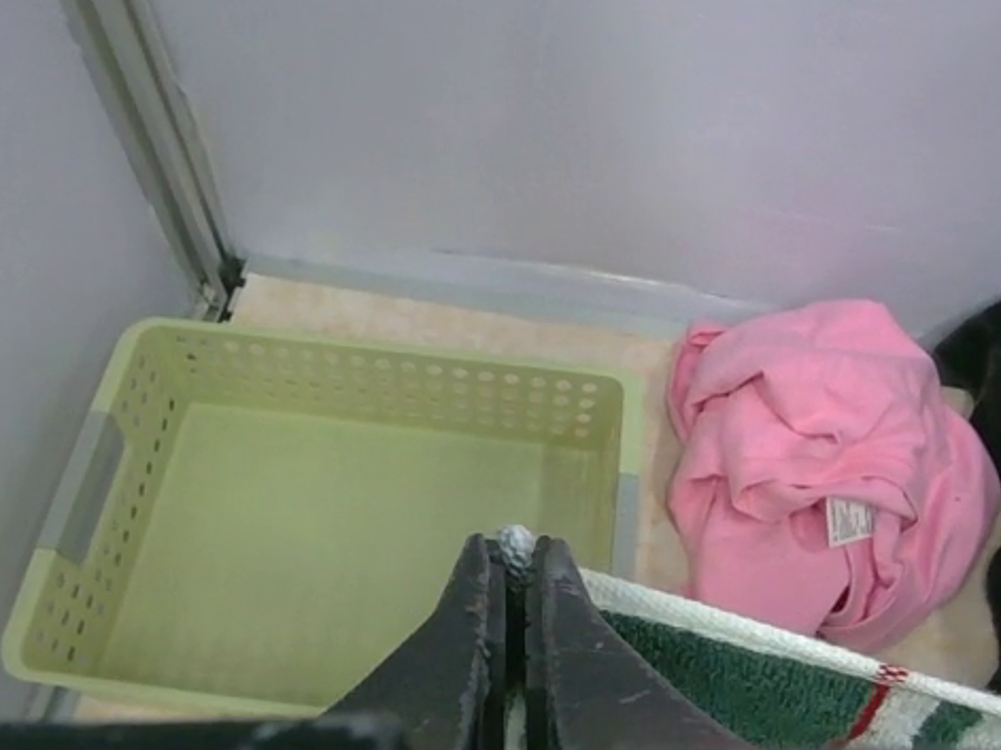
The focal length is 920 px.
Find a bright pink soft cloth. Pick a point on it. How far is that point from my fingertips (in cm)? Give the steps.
Where the fingertips would meet: pixel (520, 563), depth ≈ 14.9 cm
Bright pink soft cloth: pixel (815, 421), depth ≈ 51.1 cm
Forward = object depth - fingertip depth = 51.1 - 14.9 = 36.2 cm
Right of the fingertips ≈ 16.4 cm
Down from the fingertips ≈ -3.2 cm
Straight-line distance = sqrt(forward^2 + right^2 + down^2) = sqrt(36.2^2 + 16.4^2 + (-3.2)^2) = 39.9 cm
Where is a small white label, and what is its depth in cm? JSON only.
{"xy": [846, 513], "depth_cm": 50.2}
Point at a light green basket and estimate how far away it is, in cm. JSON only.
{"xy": [296, 464], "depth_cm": 57.4}
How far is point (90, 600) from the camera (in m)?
0.496
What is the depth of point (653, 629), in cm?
15.7
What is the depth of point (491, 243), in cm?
63.6
